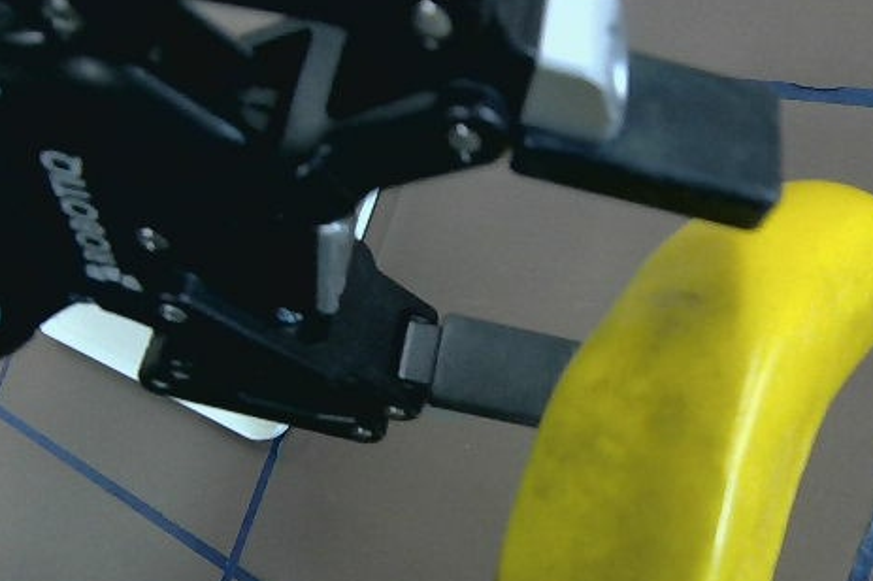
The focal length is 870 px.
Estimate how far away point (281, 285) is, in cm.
16.7
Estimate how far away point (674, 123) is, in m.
0.120
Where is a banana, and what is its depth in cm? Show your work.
Position in the image: (687, 412)
Endpoints: (539, 430), (780, 542)
Apparent size = √((780 - 539)² + (542 - 430)²) = 266 px
Actual size ≈ 3.9 cm
Depth = focal length × actual size / apparent size = 870 × 3.9 / 266 = 12.8 cm
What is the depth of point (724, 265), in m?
0.135
